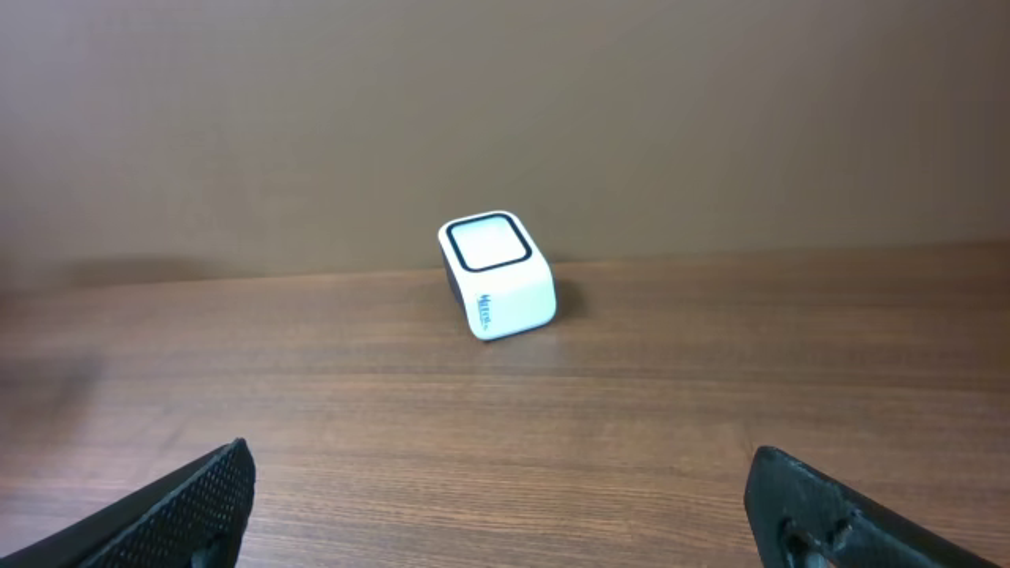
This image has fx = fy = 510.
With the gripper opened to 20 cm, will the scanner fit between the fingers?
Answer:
yes
